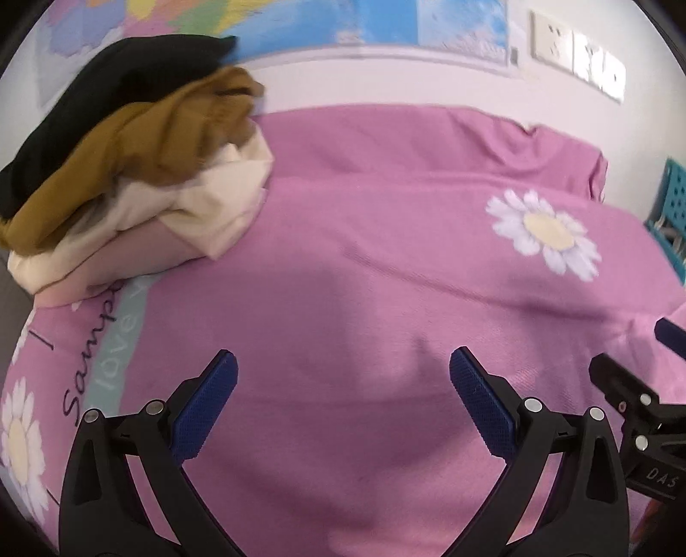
How far back from the lens is the spot @ (365,266)?
Answer: ~18.9 centimeters
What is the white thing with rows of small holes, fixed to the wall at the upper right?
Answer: It is a set of electrical wall sockets.
The spot at (179,232) vs the spot at (200,335), which is nearer the lens?
Answer: the spot at (200,335)
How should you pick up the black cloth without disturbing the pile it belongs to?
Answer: Pinch it gently and lift straight up.
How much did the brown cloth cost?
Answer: Can't tell from the photo.
Could you figure out which of the spot at (334,186) and the spot at (285,156) is farther away?
Answer: the spot at (285,156)
